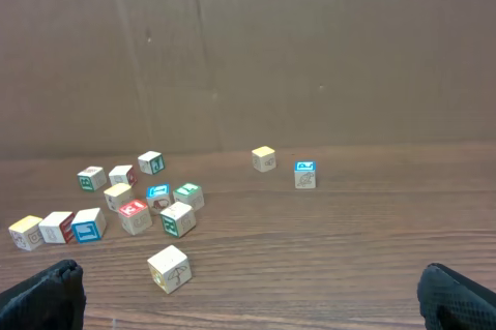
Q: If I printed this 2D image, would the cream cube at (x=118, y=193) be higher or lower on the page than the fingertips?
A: Higher
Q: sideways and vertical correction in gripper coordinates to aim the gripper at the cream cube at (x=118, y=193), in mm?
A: 203 mm left / 177 mm down
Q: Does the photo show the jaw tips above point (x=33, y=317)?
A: Yes
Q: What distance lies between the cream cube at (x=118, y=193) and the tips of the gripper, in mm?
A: Around 434 mm
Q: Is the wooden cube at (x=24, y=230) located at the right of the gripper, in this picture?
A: No
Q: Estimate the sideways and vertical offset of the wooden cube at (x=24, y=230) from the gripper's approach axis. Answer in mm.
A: 297 mm left / 188 mm down
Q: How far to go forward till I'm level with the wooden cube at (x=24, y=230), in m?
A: Around 0.268 m
